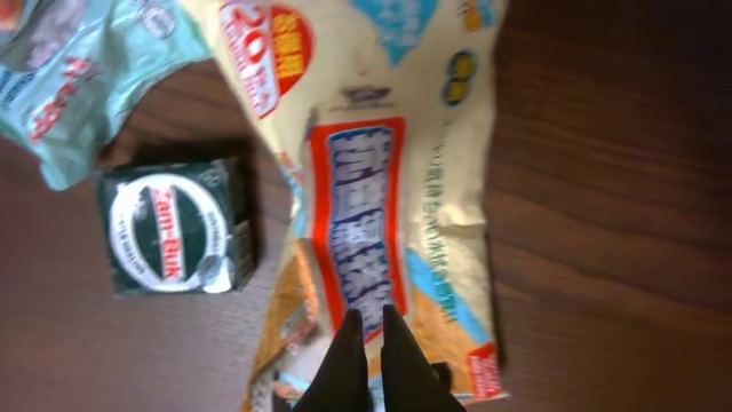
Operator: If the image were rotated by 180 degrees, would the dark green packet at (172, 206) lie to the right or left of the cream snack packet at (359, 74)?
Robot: right
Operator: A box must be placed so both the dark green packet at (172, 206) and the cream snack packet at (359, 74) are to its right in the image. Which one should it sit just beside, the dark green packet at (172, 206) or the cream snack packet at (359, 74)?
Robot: the dark green packet
